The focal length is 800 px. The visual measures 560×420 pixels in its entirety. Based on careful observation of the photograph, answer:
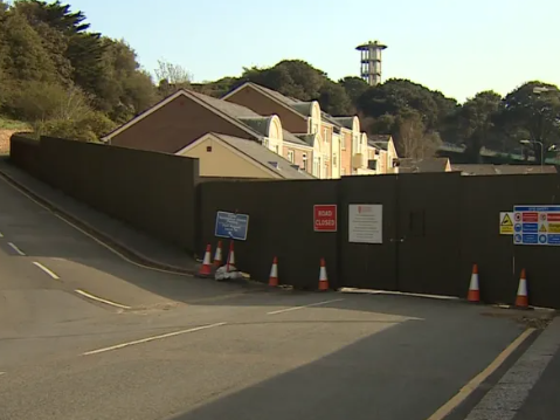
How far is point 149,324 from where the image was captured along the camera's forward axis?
14030mm

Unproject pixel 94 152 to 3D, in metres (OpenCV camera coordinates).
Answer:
(-7.57, -2.33, 32.50)

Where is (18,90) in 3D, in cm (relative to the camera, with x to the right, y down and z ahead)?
(-2417, -1101, 7365)

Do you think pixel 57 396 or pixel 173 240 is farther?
pixel 173 240

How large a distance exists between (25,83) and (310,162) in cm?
2890

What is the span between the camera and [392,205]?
17911 millimetres

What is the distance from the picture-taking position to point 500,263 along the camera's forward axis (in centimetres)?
1583

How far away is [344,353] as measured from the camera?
10.2m

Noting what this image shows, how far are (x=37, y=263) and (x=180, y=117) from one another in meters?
34.6

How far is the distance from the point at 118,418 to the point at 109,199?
24.3 meters

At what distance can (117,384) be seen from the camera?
27.8ft

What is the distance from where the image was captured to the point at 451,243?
16.7 metres

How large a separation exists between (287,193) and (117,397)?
1270cm

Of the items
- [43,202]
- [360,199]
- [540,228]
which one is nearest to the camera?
[540,228]

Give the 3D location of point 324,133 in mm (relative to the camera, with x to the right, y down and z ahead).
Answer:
(4128, -7062, 74030)

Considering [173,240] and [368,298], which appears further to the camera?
[173,240]

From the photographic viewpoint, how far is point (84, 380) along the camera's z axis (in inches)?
344

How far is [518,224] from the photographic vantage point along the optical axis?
1559 cm

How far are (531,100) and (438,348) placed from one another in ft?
240

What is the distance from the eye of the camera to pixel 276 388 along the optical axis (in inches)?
322

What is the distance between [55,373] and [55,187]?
29896 millimetres

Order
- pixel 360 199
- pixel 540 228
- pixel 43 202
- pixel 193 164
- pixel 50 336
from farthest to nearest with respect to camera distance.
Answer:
pixel 43 202 → pixel 193 164 → pixel 360 199 → pixel 540 228 → pixel 50 336
